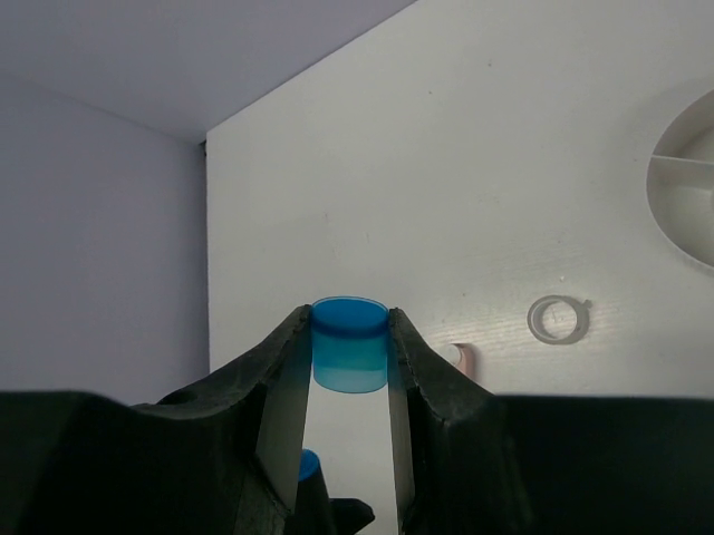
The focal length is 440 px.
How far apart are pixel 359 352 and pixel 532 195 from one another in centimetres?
39.4

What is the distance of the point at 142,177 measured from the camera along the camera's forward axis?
0.809m

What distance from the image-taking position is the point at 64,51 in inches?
25.02

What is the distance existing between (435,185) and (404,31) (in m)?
0.237

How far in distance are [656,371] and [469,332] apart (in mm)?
182

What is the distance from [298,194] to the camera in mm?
696

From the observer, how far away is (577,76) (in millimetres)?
463

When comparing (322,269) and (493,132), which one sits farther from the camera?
(322,269)

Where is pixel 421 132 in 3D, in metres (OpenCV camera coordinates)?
(0.071, -0.173, 0.572)

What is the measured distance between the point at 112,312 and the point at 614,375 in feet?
2.362

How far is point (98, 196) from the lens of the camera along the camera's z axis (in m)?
0.737

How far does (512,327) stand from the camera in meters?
0.472

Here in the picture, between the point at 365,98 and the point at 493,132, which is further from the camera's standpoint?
the point at 365,98

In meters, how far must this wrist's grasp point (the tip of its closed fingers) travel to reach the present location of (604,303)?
0.361

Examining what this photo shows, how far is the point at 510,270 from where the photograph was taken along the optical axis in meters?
0.480

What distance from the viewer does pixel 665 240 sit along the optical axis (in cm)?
39.9

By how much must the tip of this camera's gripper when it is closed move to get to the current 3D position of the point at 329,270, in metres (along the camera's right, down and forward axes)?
(-0.048, -0.010, 0.489)

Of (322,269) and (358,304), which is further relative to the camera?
(322,269)

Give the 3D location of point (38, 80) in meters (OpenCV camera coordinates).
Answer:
(-0.522, -0.292, 0.689)

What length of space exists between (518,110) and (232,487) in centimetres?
51.9

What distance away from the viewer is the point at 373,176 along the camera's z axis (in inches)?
24.08

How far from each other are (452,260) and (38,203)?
62.8 centimetres

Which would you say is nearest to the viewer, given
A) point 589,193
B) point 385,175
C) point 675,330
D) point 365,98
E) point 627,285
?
point 675,330

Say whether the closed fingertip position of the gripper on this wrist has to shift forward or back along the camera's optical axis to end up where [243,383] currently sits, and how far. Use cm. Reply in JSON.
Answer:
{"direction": "back", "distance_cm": 6.5}

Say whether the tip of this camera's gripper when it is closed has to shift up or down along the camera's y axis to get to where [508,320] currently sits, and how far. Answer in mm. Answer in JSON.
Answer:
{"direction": "down", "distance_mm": 42}

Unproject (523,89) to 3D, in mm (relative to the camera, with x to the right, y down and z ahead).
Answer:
(179, -200, 497)

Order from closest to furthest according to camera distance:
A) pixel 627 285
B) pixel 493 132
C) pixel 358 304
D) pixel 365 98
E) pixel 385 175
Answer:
pixel 358 304 → pixel 627 285 → pixel 493 132 → pixel 385 175 → pixel 365 98
